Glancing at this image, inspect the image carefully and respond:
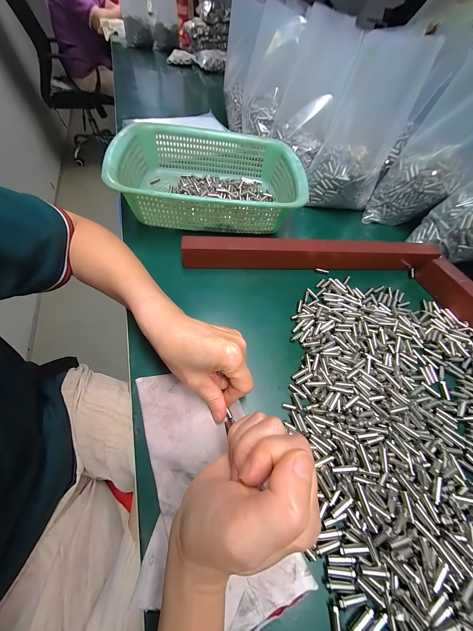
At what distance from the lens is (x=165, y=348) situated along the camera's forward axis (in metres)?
0.177

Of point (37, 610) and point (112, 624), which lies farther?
point (37, 610)

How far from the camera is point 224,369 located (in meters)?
0.174

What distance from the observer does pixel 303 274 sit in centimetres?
32.5

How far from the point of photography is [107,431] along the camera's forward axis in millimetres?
312

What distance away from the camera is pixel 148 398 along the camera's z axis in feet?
0.677

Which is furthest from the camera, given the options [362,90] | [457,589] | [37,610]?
[362,90]

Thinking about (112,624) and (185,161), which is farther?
(185,161)

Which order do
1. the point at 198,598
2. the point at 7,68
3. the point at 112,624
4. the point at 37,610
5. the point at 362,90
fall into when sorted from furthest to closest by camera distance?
the point at 7,68 > the point at 362,90 > the point at 37,610 > the point at 112,624 > the point at 198,598

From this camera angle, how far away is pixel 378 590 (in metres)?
0.149

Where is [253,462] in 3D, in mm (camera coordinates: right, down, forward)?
(10, 80, 113)

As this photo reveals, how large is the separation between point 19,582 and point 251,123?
33.32 inches

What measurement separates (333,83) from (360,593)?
25.47 inches

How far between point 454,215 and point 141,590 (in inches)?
21.90

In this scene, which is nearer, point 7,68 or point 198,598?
point 198,598

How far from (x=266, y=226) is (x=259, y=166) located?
0.591 feet

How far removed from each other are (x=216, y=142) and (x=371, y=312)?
1.348 ft

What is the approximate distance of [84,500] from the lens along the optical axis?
304mm

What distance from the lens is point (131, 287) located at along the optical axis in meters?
0.208

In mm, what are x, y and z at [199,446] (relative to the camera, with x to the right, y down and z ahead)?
(-34, 119, 188)

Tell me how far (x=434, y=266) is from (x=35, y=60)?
2.320 m

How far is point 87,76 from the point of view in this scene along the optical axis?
141.5 cm

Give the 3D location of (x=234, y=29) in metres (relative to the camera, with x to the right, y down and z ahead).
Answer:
(-0.004, -0.699, 0.504)
